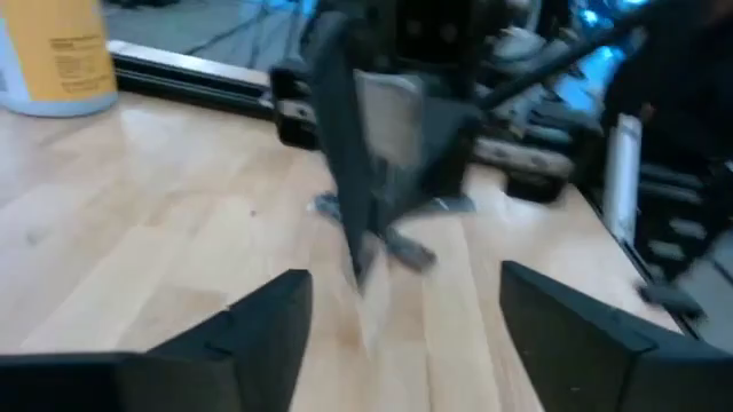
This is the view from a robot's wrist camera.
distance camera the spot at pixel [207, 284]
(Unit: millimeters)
260
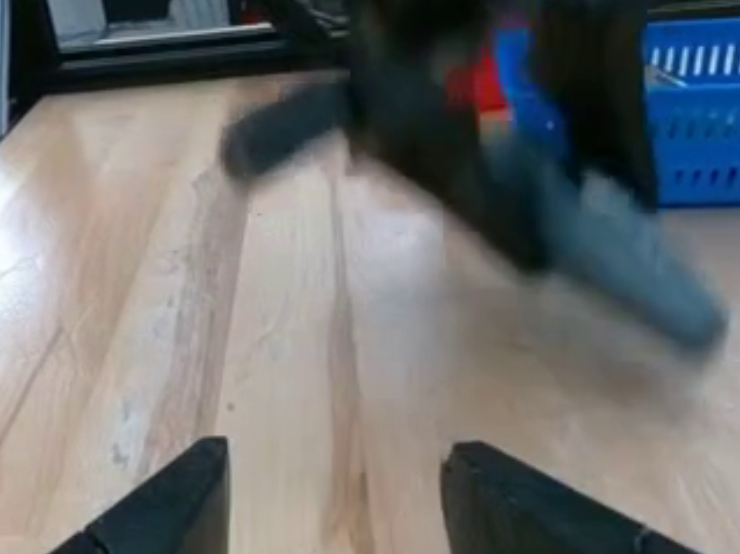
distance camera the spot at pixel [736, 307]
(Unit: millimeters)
292
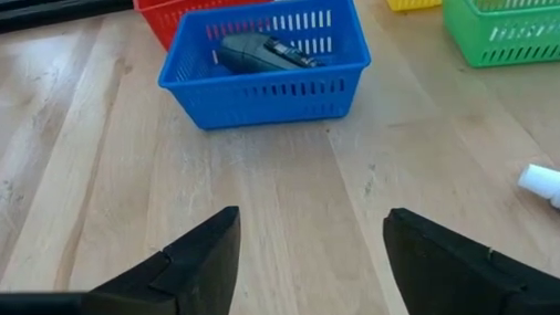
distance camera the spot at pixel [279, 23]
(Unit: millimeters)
330
